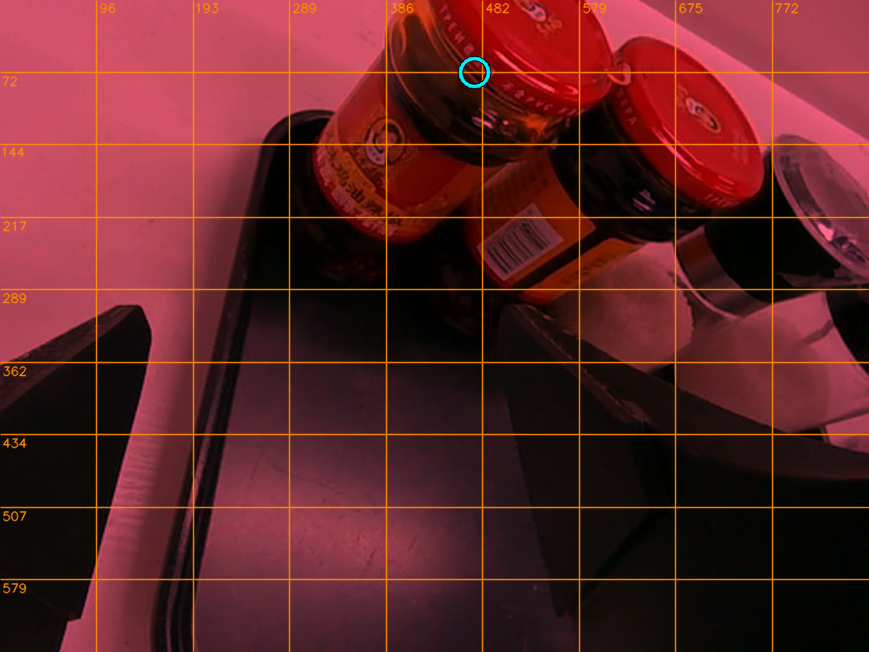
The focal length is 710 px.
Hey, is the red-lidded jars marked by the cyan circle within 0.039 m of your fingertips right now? no
